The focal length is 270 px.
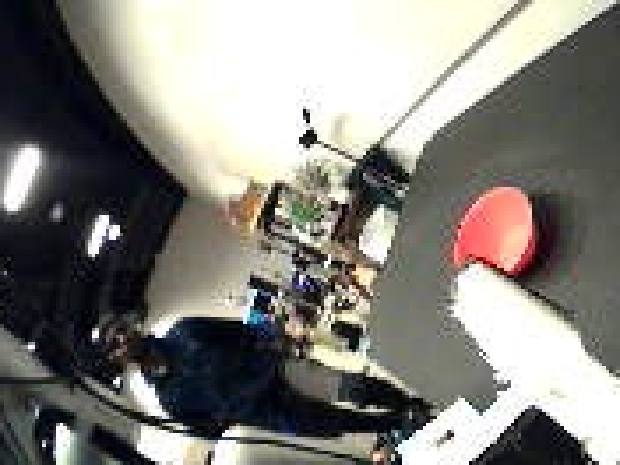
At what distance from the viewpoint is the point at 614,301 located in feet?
0.571

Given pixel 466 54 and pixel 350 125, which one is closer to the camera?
pixel 466 54

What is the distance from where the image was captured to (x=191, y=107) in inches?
77.28

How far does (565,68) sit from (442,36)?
1.227 ft

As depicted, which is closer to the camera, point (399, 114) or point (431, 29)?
point (431, 29)

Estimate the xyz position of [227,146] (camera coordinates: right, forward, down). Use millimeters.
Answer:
(-780, 2400, -747)

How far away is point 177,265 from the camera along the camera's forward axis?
21.338 ft

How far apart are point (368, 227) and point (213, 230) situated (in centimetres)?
580.1

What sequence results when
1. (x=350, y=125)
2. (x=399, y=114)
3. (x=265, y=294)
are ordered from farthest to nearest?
(x=265, y=294) → (x=350, y=125) → (x=399, y=114)

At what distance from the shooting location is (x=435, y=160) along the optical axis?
87.8 centimetres

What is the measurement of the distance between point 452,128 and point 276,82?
85.4cm

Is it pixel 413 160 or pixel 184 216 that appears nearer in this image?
pixel 413 160

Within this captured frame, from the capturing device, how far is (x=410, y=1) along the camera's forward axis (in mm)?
523

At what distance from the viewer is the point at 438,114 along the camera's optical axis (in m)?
0.878

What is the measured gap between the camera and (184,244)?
6631 millimetres

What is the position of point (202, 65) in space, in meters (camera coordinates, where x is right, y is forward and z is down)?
(-0.665, 1.334, -0.884)

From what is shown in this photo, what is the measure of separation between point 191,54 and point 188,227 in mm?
5970

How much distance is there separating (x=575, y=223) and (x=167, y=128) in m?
3.459

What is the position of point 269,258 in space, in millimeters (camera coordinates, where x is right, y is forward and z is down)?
(-975, 6621, 632)

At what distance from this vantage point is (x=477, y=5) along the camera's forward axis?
42.4 centimetres

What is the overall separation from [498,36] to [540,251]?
0.608m

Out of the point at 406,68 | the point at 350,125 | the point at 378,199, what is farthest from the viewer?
the point at 378,199

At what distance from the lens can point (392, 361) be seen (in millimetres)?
628
